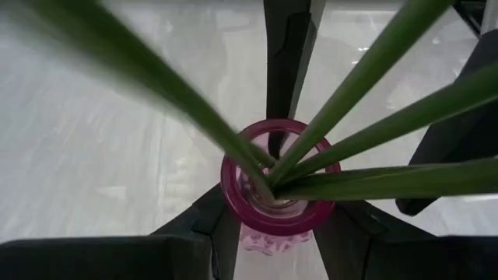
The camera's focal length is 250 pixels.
1. The long green leaf at (312, 189) closer than 0.1 m to the fingertips?
Yes.
